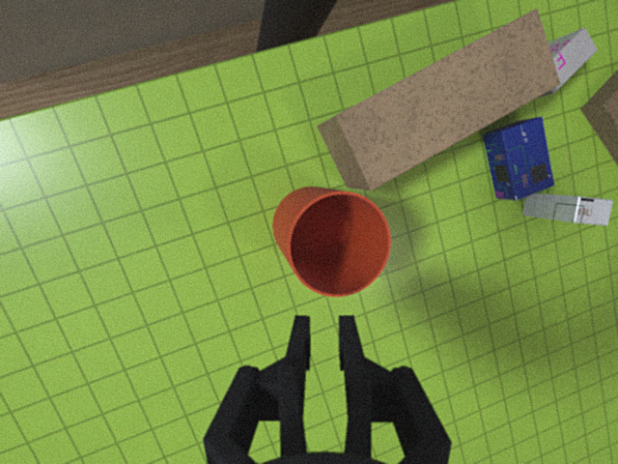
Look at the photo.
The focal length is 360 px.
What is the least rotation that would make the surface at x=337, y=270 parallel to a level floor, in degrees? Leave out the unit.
90
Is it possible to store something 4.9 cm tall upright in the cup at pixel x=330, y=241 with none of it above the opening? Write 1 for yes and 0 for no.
1
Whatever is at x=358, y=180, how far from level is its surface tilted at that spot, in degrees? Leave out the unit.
90
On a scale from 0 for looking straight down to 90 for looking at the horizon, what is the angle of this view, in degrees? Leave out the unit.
15
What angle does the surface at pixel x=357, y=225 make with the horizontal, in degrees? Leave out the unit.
90
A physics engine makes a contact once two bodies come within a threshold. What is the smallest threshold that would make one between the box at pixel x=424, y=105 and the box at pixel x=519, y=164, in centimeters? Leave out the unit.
1.7
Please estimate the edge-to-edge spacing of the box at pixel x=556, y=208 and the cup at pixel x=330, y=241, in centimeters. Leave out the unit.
16.9
